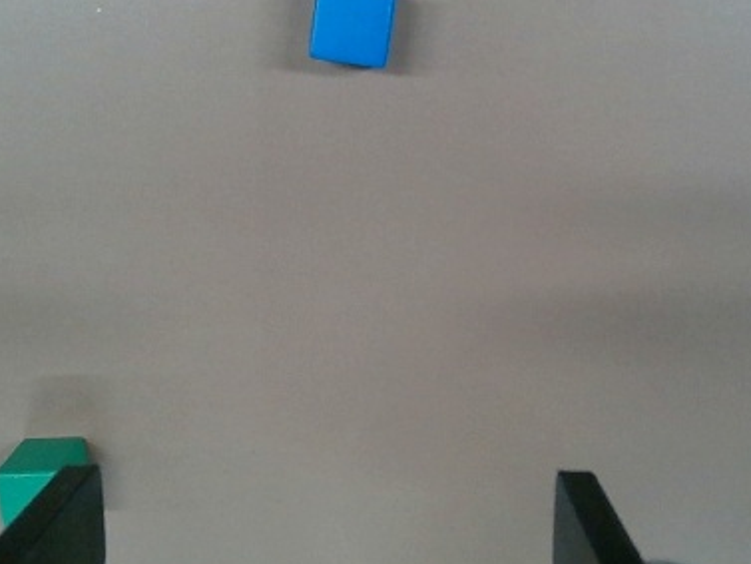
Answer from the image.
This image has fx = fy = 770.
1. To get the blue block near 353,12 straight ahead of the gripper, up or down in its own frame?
It's up.
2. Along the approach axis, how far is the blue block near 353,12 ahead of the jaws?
13.3 in in the pointing direction.
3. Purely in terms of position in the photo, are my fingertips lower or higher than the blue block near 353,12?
The fingertips are lower in the photo.
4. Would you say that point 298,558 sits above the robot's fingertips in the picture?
No.
